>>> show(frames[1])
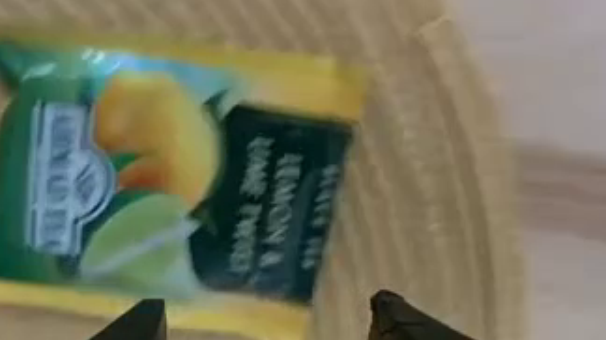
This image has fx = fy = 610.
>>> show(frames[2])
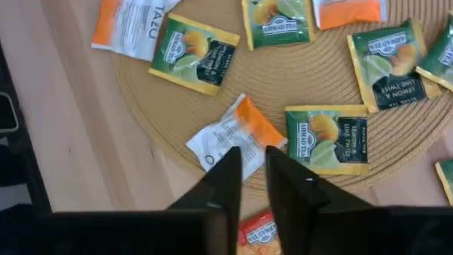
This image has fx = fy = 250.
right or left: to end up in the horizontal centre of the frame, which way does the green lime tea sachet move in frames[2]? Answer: Left.
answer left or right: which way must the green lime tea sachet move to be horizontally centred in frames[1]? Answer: Right.
